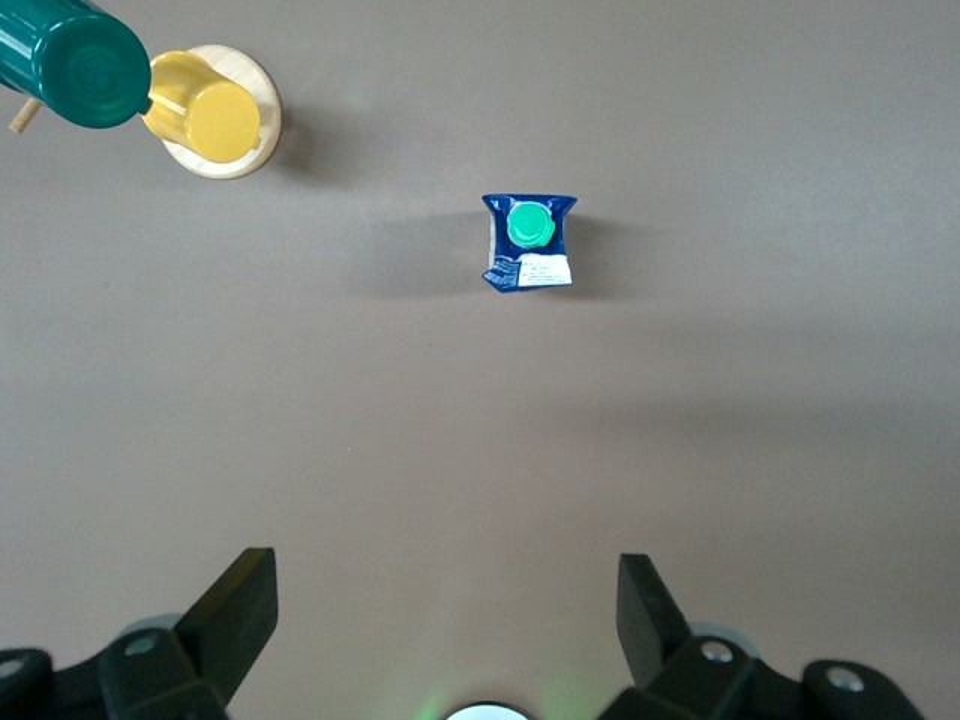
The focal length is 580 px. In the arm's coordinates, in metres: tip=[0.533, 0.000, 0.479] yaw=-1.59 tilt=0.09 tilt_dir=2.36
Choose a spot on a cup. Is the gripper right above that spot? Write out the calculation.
Cup: at (71, 56)
Where the gripper would land: (502, 356)
Gap right in the picture ≈ -0.243 m
Gap up in the picture ≈ 0.219 m
Picture right, in the arm's axes = (cos(yaw), sin(yaw)) = (cos(-1.59), sin(-1.59)) = (-0.019, -1.000)
Picture up, in the arm's axes = (-sin(yaw), cos(yaw)) = (1.000, -0.019)
Move = gap right · picture right + gap up · picture up = -0.243 · (-0.019, -1.000) + 0.219 · (1.000, -0.019) = (0.224, 0.239) m
New position = tip + move = (0.533, 0.000) + (0.224, 0.239) = (0.757, 0.239) m
Distance to move = √(0.224² + 0.239²) = 0.328 m
Lined up (within 0.02 m)? 0.328 ≥ 0.02, so no
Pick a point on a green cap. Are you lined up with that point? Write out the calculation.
Green cap: at (531, 225)
Where the gripper would land: (502, 356)
Gap right in the picture ≈ 0.029 m
Gap up in the picture ≈ 0.123 m
Picture right, in the arm's axes = (cos(yaw), sin(yaw)) = (cos(-1.59), sin(-1.59)) = (-0.019, -1.000)
Picture up, in the arm's axes = (-sin(yaw), cos(yaw)) = (1.000, -0.019)
Move = gap right · picture right + gap up · picture up = 0.029 · (-0.019, -1.000) + 0.123 · (1.000, -0.019) = (0.122, -0.031) m
New position = tip + move = (0.533, 0.000) + (0.122, -0.031) = (0.655, -0.031) m
Distance to move = √(0.122² + (-0.031)²) = 0.126 m
Lined up (within 0.02 m)? 0.126 ≥ 0.02, so no
